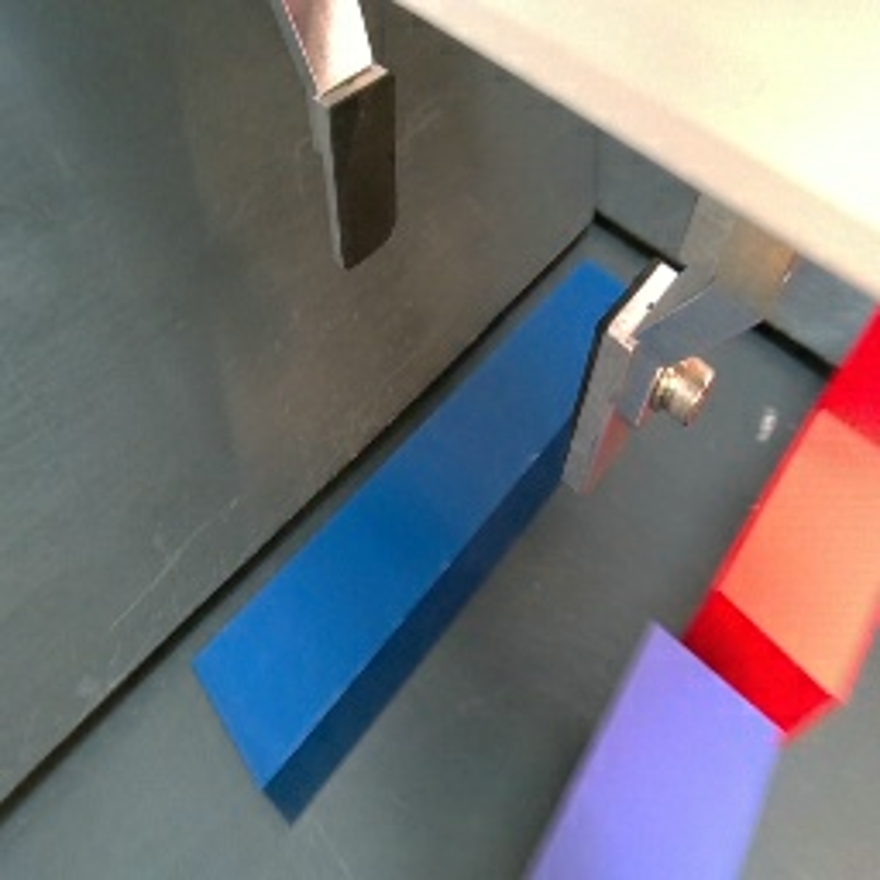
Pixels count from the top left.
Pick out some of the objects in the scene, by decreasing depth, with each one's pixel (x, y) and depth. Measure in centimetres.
blue rectangular block: [317, 651]; 15.8 cm
red block: [792, 613]; 12.9 cm
purple block: [672, 785]; 11.2 cm

